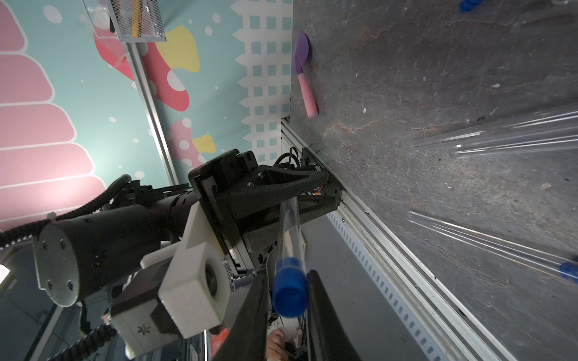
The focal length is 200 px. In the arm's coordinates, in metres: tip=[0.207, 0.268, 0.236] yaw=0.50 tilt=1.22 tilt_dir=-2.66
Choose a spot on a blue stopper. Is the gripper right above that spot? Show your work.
Blue stopper: pixel (292, 288)
Where the gripper would land: (551, 197)
Gap right in the picture: about 0.010 m, ignoring height (the point only appears left of the landing spot because of the viewpoint)
Gap up in the picture: about 0.014 m, ignoring height (the point only appears below the landing spot because of the viewpoint)
Picture right, in the arm's axes = (cos(yaw), sin(yaw)) = (cos(0.50), sin(0.50)) = (0.878, 0.479)
Picture up, in the arm's axes = (-sin(yaw), cos(yaw)) = (-0.479, 0.878)
Move = gap right * picture right + gap up * picture up = 0.010 * (0.878, 0.479) + 0.014 * (-0.479, 0.878) = (0.002, 0.017) m
Target = tip + move = (0.207, 0.268) + (0.002, 0.017) = (0.209, 0.285) m
Length of the move = sqrt(0.002^2 + 0.017^2) = 0.017 m
Lined up (within 0.02 m)? 0.017 < 0.02, so yes
